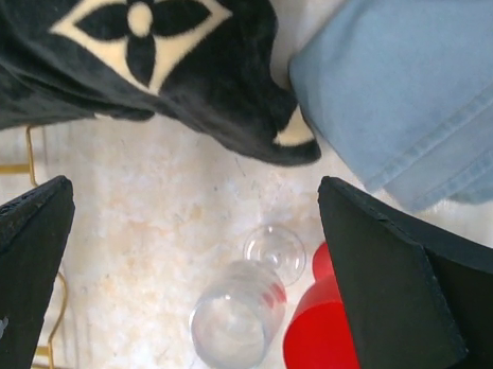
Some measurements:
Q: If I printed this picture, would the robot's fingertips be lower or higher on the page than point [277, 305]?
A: higher
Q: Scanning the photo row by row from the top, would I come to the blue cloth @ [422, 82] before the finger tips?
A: yes
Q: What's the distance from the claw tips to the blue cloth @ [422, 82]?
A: 303 mm
